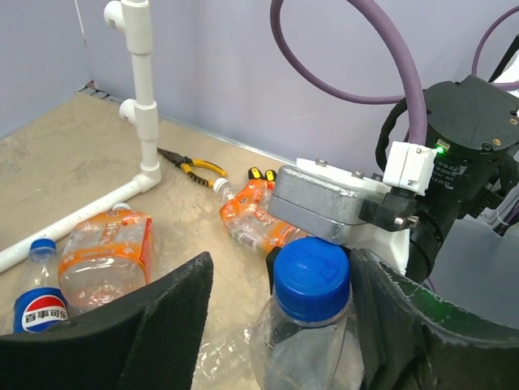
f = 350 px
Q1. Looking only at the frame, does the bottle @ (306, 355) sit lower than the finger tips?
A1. yes

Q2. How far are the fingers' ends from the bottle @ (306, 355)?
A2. 4.2 cm

